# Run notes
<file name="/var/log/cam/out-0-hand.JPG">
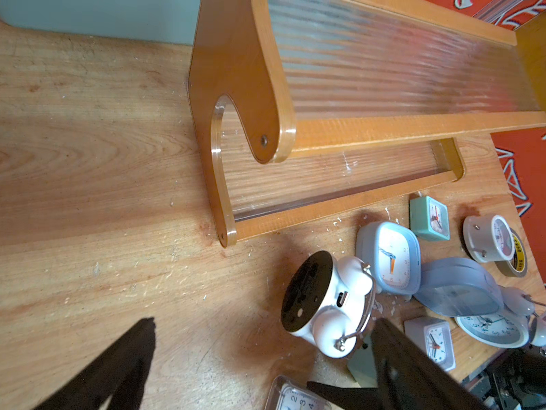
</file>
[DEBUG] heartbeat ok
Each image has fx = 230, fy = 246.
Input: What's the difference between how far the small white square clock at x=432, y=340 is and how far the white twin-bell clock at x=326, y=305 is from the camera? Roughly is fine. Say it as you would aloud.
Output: Fourteen centimetres.
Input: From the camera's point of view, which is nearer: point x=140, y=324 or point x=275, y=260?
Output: Point x=140, y=324.
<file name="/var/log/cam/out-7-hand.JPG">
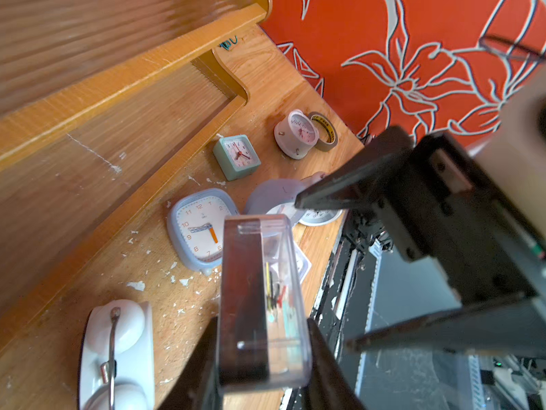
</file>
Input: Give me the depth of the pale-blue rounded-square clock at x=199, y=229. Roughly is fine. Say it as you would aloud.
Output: Twenty-nine centimetres.
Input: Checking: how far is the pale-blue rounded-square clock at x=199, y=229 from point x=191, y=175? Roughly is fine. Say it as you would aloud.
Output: Nine centimetres.
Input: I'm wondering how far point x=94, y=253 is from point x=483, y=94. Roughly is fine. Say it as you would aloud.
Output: Eighty-four centimetres.
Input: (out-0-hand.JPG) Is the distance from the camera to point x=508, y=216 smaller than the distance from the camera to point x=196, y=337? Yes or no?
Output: No.
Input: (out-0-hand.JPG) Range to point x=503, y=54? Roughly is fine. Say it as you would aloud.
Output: Thirty-five centimetres.
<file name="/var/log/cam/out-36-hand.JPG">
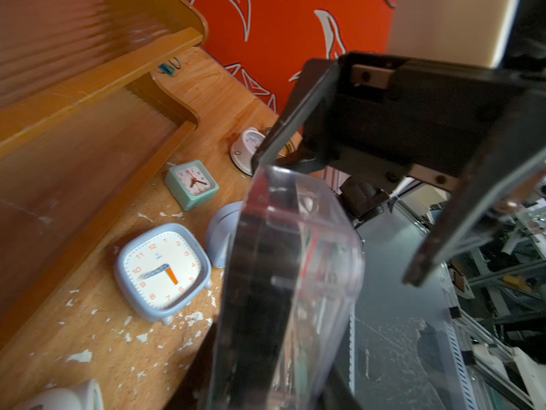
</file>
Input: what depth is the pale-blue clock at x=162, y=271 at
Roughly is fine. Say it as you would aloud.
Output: Twenty-six centimetres.
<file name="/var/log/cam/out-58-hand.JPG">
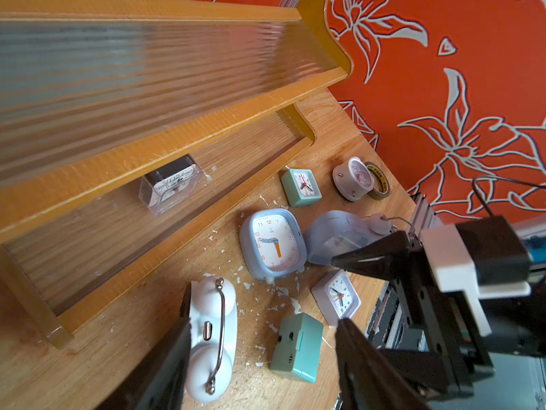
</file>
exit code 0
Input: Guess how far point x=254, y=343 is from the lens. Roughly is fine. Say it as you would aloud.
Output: Twenty-nine centimetres.
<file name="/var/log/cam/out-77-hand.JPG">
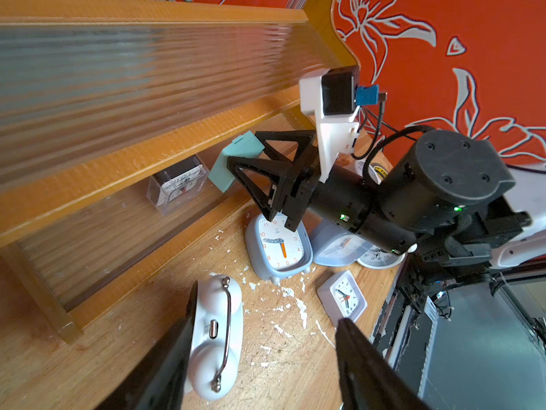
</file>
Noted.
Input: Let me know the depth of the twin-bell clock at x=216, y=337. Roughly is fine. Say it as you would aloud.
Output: Nineteen centimetres.
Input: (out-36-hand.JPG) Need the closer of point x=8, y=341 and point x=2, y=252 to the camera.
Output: Point x=8, y=341.
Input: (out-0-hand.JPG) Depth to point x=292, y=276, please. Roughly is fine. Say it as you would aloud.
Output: Twenty-nine centimetres.
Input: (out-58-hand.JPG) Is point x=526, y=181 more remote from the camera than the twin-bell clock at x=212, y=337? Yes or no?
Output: Yes.
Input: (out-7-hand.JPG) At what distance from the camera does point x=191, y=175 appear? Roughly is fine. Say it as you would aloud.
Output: Thirty-four centimetres.
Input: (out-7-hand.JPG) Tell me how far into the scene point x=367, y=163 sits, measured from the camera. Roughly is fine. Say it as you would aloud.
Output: Fifteen centimetres.
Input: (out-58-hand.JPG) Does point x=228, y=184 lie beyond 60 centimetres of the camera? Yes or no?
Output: No.
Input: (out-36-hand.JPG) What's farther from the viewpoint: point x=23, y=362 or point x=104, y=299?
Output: Point x=104, y=299.
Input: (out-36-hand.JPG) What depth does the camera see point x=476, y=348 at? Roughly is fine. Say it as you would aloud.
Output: Sixty-three centimetres.
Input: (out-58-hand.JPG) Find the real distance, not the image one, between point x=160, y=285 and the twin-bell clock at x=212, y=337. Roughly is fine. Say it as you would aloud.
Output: Eleven centimetres.
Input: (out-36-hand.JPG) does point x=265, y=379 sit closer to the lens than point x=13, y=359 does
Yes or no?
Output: Yes.
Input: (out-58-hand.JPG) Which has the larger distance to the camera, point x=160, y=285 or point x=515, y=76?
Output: Point x=515, y=76.
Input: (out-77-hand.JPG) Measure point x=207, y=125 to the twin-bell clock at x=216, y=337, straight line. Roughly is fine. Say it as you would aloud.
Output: Sixteen centimetres.
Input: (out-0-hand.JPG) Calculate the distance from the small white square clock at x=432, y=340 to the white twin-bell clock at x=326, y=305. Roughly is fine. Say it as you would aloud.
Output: Twenty-five centimetres.
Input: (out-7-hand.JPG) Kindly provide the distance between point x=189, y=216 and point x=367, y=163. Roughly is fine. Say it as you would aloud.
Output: Twenty-two centimetres.
